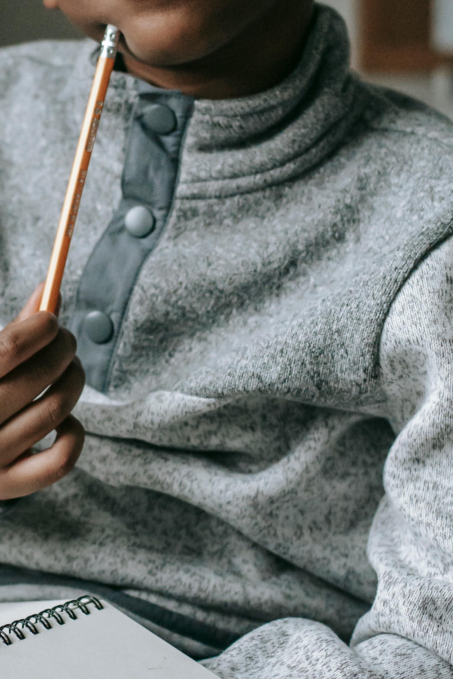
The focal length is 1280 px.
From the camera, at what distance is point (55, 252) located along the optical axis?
59 cm

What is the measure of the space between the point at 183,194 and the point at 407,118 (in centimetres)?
14

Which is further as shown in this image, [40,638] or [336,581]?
[336,581]

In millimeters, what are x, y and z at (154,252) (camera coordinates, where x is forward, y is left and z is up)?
(702, 39, 48)

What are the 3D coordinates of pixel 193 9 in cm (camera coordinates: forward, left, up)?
(63, 2, 16)

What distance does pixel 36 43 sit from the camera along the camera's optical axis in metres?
0.87

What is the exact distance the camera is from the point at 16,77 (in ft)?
2.65

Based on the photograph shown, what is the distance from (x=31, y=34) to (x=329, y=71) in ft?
2.04

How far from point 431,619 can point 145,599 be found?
176 millimetres

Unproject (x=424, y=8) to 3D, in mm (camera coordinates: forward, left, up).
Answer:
(1398, -217, 363)

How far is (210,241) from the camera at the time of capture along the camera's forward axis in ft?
2.30

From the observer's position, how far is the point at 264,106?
2.27 ft

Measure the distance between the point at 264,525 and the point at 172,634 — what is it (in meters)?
0.08

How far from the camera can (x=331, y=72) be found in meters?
0.72

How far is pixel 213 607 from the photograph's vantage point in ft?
2.36

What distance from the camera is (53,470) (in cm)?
60

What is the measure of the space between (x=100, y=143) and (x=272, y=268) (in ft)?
0.43

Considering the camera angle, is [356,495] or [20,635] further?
[356,495]

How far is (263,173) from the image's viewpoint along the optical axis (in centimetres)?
70

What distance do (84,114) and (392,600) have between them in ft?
1.06

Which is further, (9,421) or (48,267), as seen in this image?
(48,267)
